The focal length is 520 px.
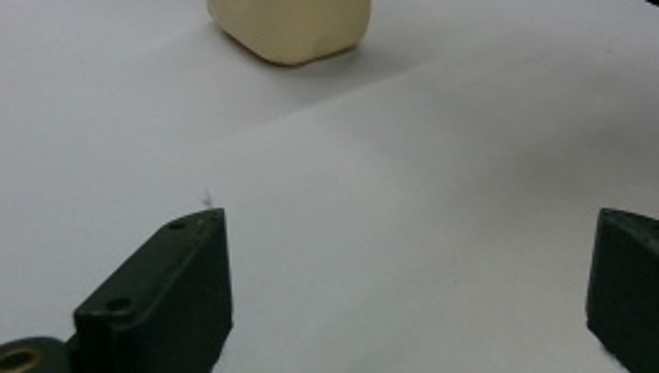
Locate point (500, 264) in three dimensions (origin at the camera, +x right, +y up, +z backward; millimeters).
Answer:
(74, -34, -219)

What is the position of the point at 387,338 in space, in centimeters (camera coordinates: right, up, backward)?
(2.1, -5.5, -18.4)

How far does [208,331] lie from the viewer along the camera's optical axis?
0.09 m

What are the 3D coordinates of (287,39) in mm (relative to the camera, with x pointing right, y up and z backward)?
(-23, 82, -294)

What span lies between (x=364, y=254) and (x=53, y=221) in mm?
122

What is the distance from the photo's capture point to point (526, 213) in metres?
0.24

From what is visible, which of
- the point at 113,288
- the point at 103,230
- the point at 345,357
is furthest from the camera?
the point at 103,230

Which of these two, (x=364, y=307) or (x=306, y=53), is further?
(x=306, y=53)

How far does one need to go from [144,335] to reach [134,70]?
0.25 m

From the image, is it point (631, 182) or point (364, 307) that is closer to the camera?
point (364, 307)

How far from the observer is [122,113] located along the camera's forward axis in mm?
262

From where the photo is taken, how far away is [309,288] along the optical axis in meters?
0.20

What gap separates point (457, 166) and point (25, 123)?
0.681 ft

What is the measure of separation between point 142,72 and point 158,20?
0.07 m

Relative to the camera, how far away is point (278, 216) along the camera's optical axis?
0.732 feet

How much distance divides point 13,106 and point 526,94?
0.953ft

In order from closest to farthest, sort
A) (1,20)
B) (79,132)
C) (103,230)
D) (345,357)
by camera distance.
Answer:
(345,357), (103,230), (79,132), (1,20)

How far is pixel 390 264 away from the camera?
21.1 centimetres

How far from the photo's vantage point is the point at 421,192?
9.72 inches

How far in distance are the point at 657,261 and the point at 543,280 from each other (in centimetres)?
14.1

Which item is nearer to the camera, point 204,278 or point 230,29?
point 204,278

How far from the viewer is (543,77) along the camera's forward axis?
1.161 ft

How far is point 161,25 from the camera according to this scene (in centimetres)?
33.4
